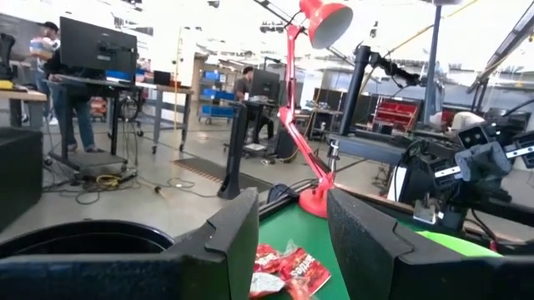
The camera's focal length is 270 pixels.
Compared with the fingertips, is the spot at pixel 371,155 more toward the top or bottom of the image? top
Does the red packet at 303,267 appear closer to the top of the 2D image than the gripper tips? no
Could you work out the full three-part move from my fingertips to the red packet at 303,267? right: 3.9 cm, down: 24.1 cm, forward: 22.0 cm
